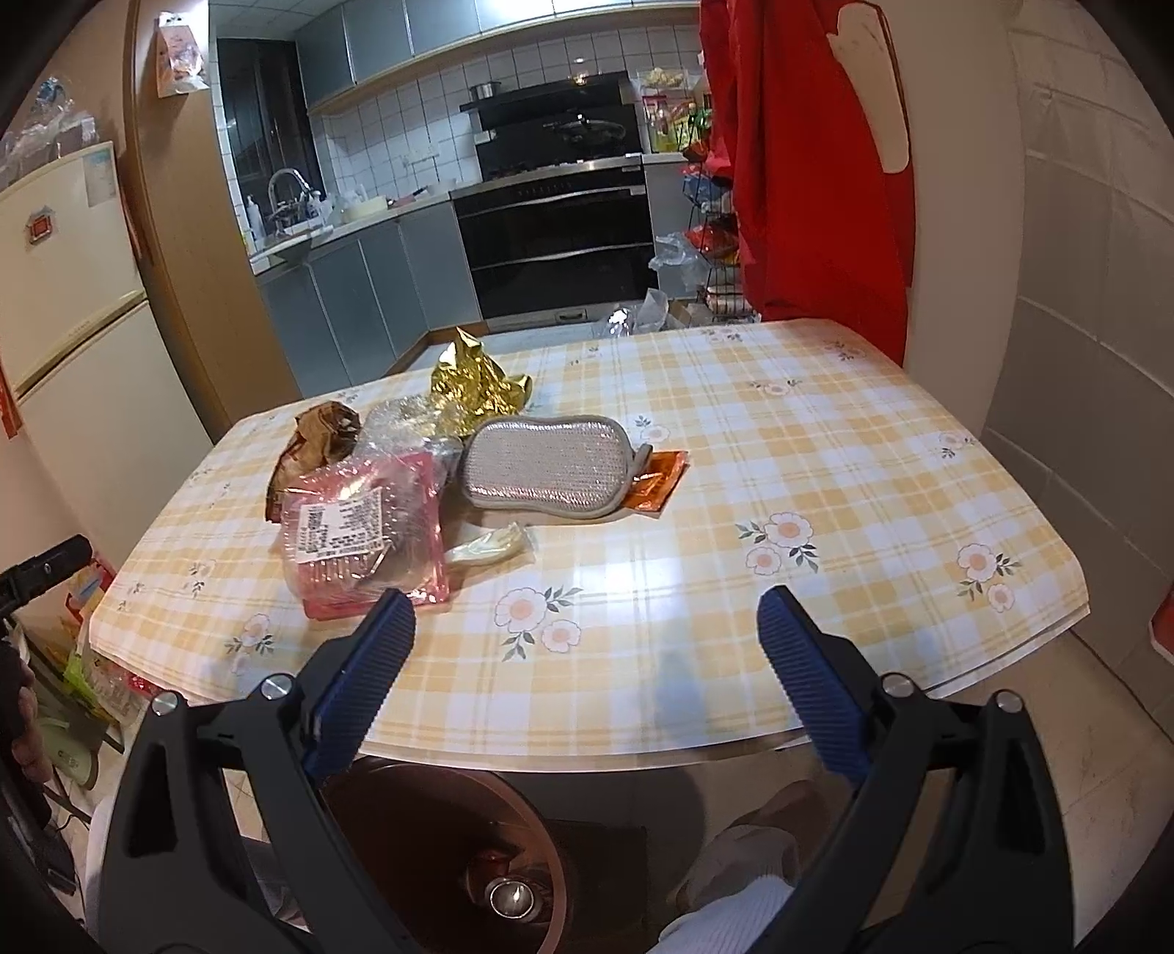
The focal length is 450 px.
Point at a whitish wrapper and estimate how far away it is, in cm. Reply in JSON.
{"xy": [492, 547], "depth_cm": 34.9}
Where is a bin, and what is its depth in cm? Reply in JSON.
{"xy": [381, 822], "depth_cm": 32.7}
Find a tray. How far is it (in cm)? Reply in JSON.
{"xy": [367, 543], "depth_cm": 29.0}
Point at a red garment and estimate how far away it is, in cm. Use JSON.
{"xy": [808, 183], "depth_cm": 49.6}
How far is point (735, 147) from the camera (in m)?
0.590
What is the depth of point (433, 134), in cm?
201.7
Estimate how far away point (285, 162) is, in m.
1.790
